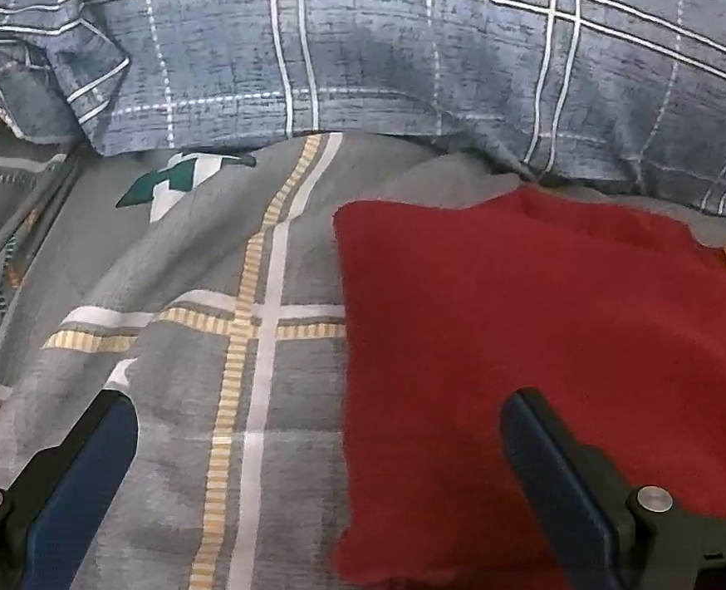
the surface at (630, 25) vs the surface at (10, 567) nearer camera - The surface at (10, 567)
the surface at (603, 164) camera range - 29.4 centimetres
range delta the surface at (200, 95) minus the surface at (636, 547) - 20.4 centimetres
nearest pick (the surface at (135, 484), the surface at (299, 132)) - The surface at (135, 484)
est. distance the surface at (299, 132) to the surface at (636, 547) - 26.1 centimetres
